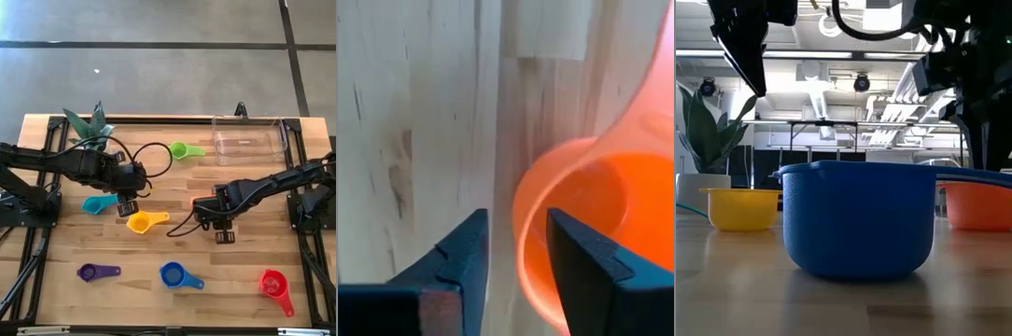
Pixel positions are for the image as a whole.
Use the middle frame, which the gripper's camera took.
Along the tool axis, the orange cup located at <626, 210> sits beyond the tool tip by 5.7 centimetres.
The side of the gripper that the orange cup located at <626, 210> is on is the right.
